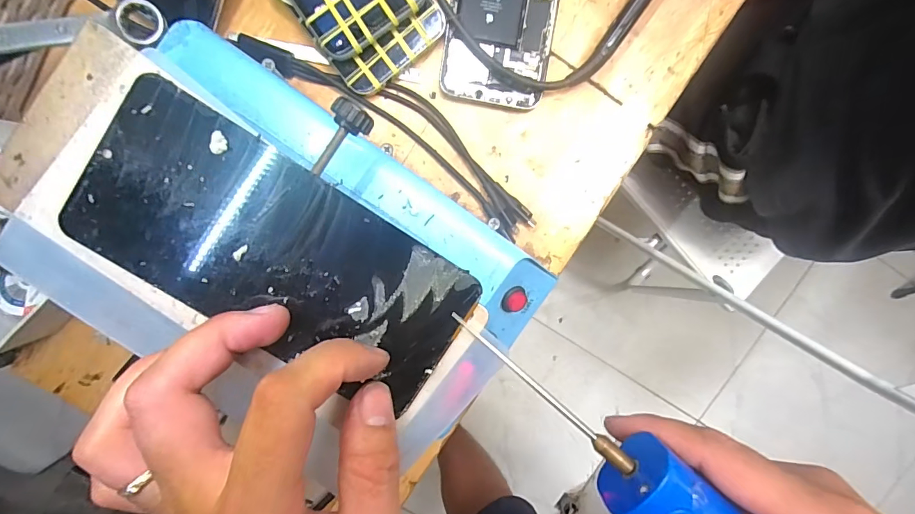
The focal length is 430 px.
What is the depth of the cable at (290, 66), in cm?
29.1
